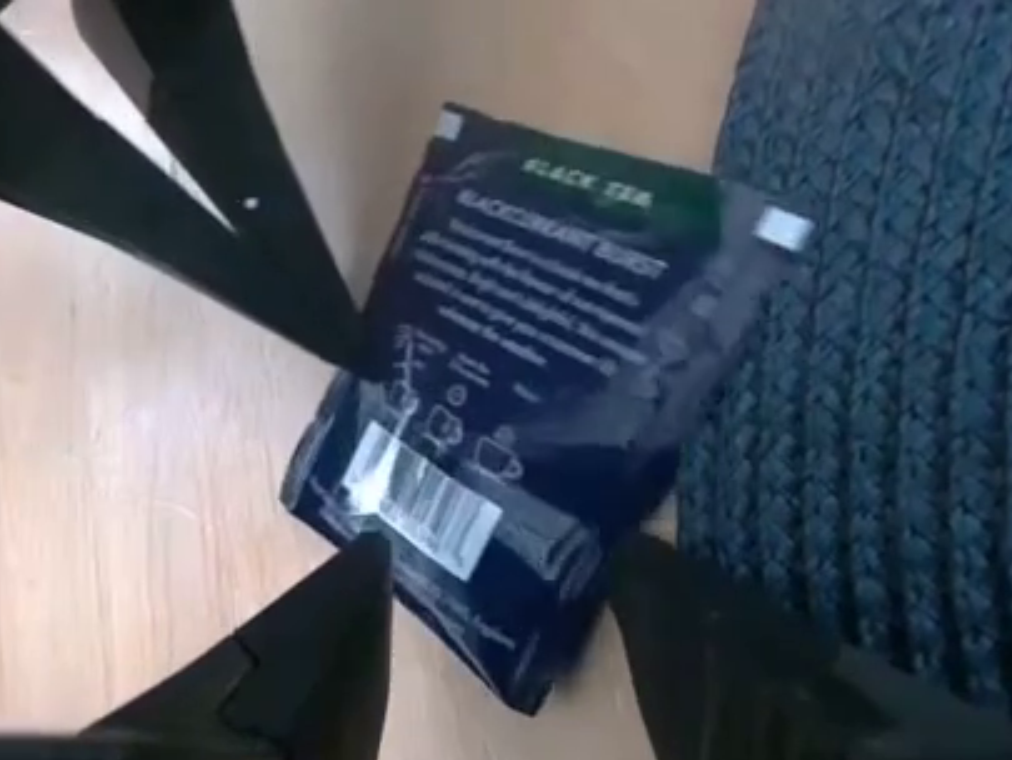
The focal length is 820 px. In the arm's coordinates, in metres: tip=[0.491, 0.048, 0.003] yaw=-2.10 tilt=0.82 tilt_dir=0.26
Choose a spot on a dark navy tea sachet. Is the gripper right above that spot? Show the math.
Dark navy tea sachet: pixel (515, 403)
Going straight down, the gripper lands at: (533, 588)
Error right in the picture ≈ -0.001 m
Error up in the picture ≈ 0.026 m
Picture right, in the arm's axes = (cos(yaw), sin(yaw)) = (cos(-2.10), sin(-2.10)) = (-0.505, -0.863)
Picture up, in the arm's axes = (-sin(yaw), cos(yaw)) = (0.863, -0.505)
Move = error right * picture right + error up * picture up = -0.001 * (-0.505, -0.863) + 0.026 * (0.863, -0.505) = (0.023, -0.012) m
Goal = tip + move = (0.491, 0.048) + (0.023, -0.012) = (0.514, 0.036) m
Length of the move = sqrt(0.023^2 + (-0.012)^2) = 0.026 m
Lined up (within 0.02 m)? 0.026 >= 0.02, so no
